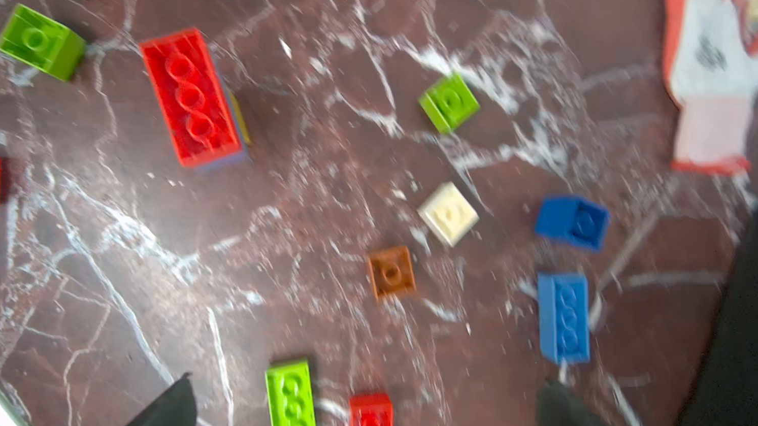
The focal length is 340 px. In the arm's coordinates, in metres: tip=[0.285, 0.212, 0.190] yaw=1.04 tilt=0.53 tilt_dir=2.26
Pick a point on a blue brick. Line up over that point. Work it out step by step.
Blue brick: at (563, 290)
Spot straight below the gripper: (320, 275)
Offset right in the image ≈ 0.200 m
Offset up in the image ≈ -0.011 m
Image right, in the arm's axes = (cos(yaw), sin(yaw)) = (cos(1.04), sin(1.04)) = (0.506, 0.862)
Image up, in the arm's axes = (-sin(yaw), cos(yaw)) = (-0.862, 0.506)
Move = offset right × image right + offset up × image up = 0.200 × (0.506, 0.862) + (-0.011) × (-0.862, 0.506) = (0.111, 0.167) m
Target = tip + move = (0.285, 0.212) + (0.111, 0.167) = (0.396, 0.379) m
Length of the move = √(0.111² + 0.167²) = 0.201 m
Lined up to begin with (within 0.02 m)? 0.201 ≥ 0.02, so no
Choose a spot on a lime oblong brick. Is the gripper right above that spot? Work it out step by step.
Lime oblong brick: at (289, 377)
Spot straight below the gripper: (320, 275)
Offset right in the image ≈ -0.023 m
Offset up in the image ≈ -0.071 m
Image right, in the arm's axes = (cos(yaw), sin(yaw)) = (cos(1.04), sin(1.04)) = (0.506, 0.862)
Image up, in the arm's axes = (-sin(yaw), cos(yaw)) = (-0.862, 0.506)
Move = offset right × image right + offset up × image up = -0.023 × (0.506, 0.862) + (-0.071) × (-0.862, 0.506) = (0.050, -0.056) m
Target = tip + move = (0.285, 0.212) + (0.050, -0.056) = (0.335, 0.156) m
Length of the move = √(0.050² + (-0.056)²) = 0.075 m
Lined up (within 0.02 m)? 0.075 ≥ 0.02, so no
